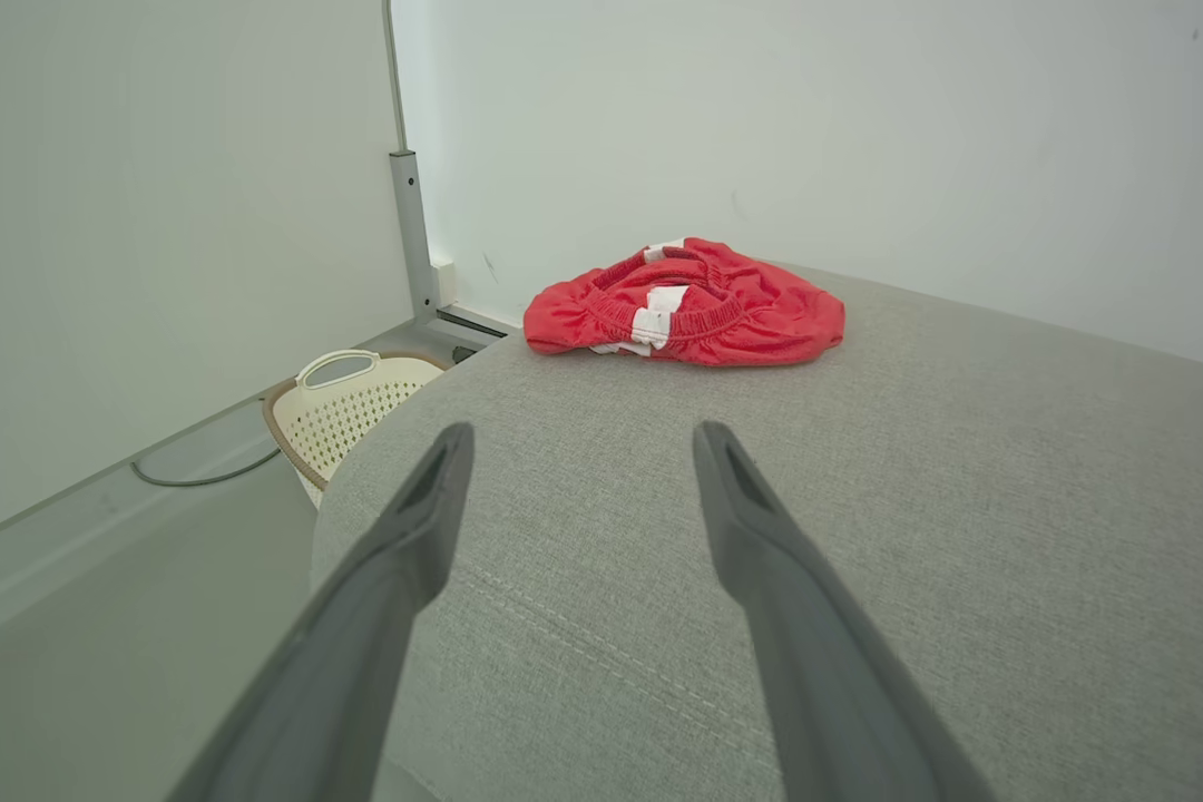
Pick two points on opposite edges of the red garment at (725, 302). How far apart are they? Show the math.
Real size ≈ 22.2 cm
Opposite edges: (545, 290), (844, 311)
Size in the image = √((844 - 545)² + (311 - 290)²) = 300 px
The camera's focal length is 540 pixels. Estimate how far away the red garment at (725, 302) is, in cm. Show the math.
Distance = focal length × real size / size in the image = 540 × 22.2 / 300 = 40.0 cm
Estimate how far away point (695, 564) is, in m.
0.25
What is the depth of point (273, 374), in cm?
82.5
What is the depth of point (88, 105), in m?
0.54
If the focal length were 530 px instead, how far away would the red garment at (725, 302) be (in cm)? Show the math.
Distance = focal length × real size / size in the image = 530 × 22.2 / 300 = 39.2 cm
